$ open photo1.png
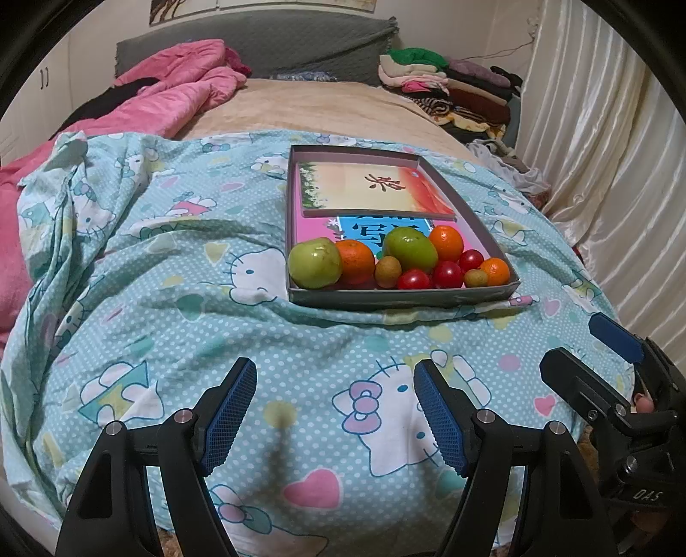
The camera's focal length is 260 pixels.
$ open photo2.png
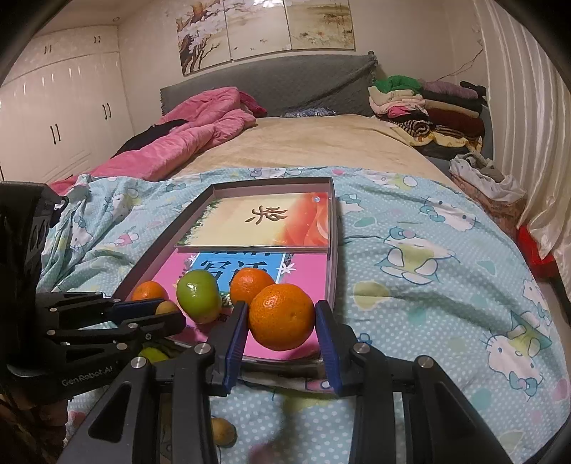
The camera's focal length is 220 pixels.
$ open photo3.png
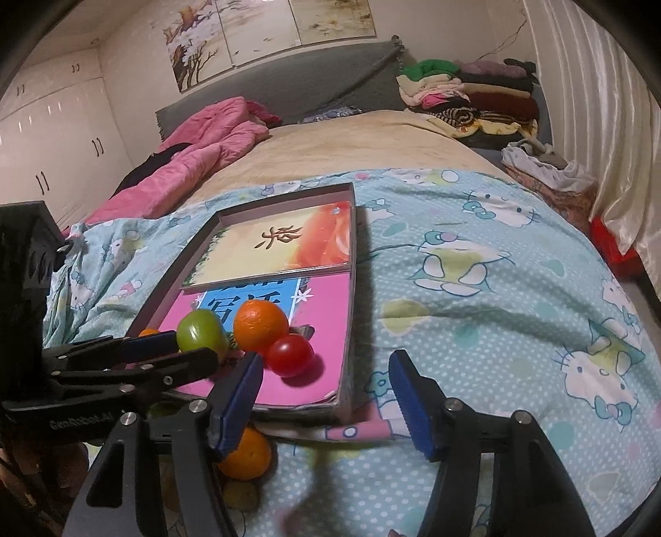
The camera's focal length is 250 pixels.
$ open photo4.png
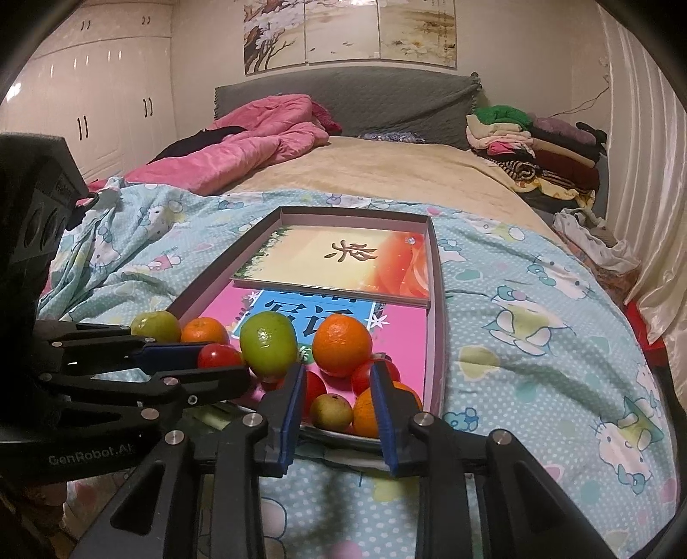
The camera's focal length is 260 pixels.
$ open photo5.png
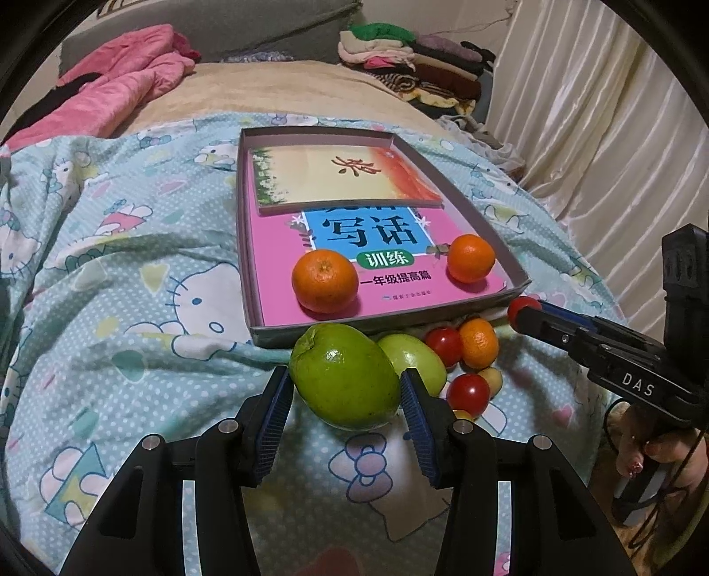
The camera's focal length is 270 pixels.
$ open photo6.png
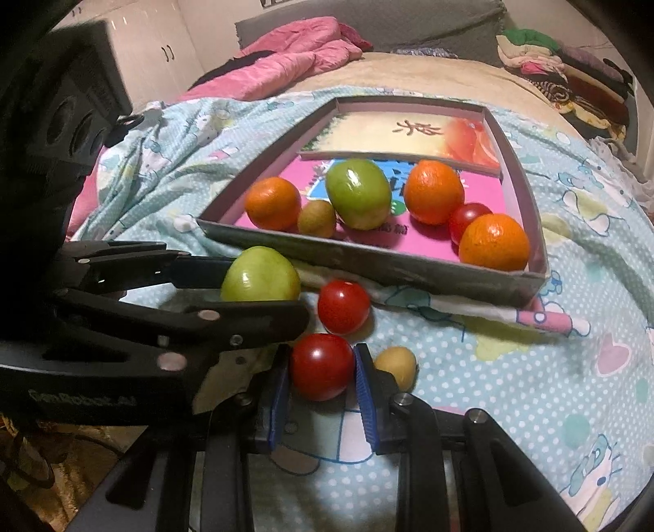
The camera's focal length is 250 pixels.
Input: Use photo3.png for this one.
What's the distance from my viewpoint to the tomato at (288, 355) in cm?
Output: The tomato at (288, 355) sits about 15.1 cm away.
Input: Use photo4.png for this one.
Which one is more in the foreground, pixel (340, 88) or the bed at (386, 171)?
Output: I'd say the bed at (386, 171).
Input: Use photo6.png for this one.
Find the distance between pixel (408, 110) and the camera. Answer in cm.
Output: It's about 26.6 cm away.
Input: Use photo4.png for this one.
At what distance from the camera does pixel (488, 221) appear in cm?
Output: Around 38.7 cm.
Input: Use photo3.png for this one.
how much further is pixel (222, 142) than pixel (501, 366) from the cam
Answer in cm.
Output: It's 83.5 cm farther away.
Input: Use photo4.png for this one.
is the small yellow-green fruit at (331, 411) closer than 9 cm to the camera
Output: no
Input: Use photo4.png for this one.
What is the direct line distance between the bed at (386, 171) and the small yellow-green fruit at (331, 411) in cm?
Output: roughly 72.4 cm
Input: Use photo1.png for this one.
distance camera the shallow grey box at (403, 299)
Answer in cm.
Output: I'd estimate 20.4 cm.
